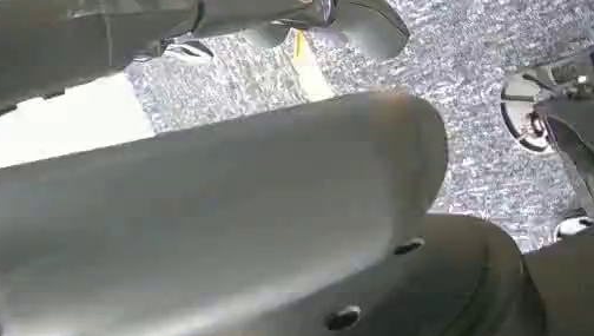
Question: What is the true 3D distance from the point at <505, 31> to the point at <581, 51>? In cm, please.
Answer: 7.3 cm

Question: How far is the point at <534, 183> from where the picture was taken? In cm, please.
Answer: 56.8 cm

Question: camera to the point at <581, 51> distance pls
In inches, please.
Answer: 19.8 in

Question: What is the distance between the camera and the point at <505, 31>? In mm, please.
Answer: 538 mm

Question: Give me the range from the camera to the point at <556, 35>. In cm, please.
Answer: 51.2 cm

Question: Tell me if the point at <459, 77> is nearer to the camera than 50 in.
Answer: yes

